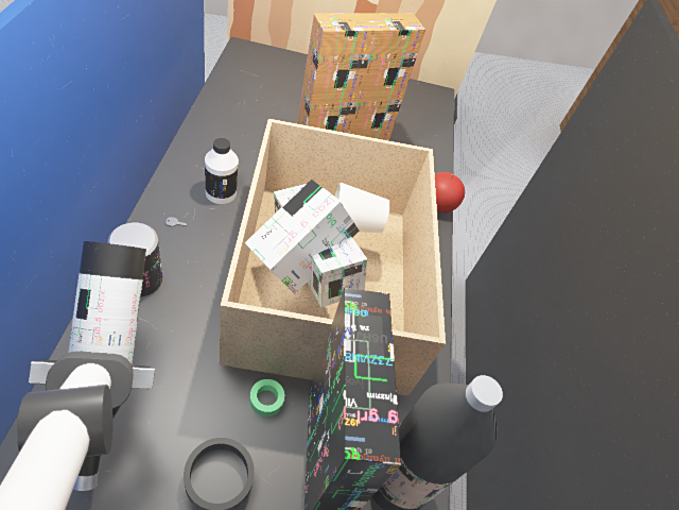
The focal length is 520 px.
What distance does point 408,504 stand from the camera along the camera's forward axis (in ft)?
2.200

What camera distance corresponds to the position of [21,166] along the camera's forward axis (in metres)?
0.709

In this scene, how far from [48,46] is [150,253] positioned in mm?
320

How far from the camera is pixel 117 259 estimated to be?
2.022 ft

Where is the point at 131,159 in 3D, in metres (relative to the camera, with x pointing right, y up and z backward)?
(-0.449, 0.204, -1.099)

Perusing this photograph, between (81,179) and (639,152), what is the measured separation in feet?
3.538

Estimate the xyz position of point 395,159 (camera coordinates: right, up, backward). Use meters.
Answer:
(0.102, 0.175, -0.970)

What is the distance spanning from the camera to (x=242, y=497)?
26.34 inches

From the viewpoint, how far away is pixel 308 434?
753mm

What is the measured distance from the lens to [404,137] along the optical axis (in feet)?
4.079

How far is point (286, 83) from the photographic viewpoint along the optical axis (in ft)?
4.246

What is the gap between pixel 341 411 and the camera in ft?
1.709

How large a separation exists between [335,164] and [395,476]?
1.852 ft

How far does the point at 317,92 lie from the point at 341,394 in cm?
60.9

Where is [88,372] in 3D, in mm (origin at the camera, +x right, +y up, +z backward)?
(-240, -112, -487)

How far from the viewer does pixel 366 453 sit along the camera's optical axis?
19.01 inches

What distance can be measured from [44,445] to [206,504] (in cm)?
37.8

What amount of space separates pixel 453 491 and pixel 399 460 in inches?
46.85
